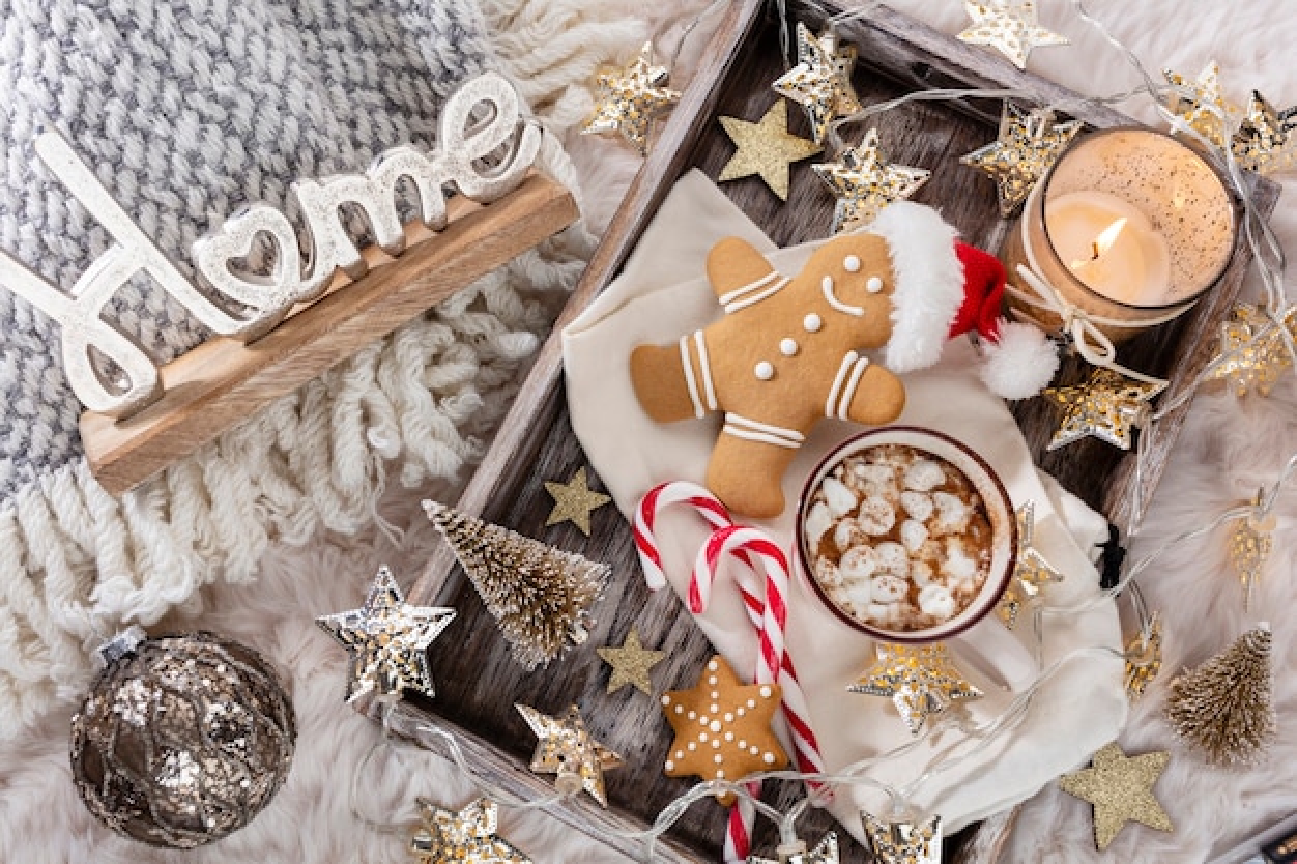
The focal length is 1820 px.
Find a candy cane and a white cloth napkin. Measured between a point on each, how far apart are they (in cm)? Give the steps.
Candy cane: pixel (763, 622), depth ≈ 71.7 cm
White cloth napkin: pixel (813, 626), depth ≈ 72.8 cm
Offset in the image plane ≈ 2.1 cm
Depth offset = 72.8 - 71.7 = 1.1 cm
Straight-line distance = sqrt(offset in the image plane^2 + depth offset^2) = sqrt(2.1^2 + 1.1^2) = 2.4 cm
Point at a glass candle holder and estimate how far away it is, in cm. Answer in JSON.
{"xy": [1121, 233], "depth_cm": 73.7}
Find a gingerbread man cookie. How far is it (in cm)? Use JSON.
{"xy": [825, 342], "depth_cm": 70.6}
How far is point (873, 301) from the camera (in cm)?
70.3
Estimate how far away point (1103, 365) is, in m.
0.723
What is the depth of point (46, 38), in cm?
69.6
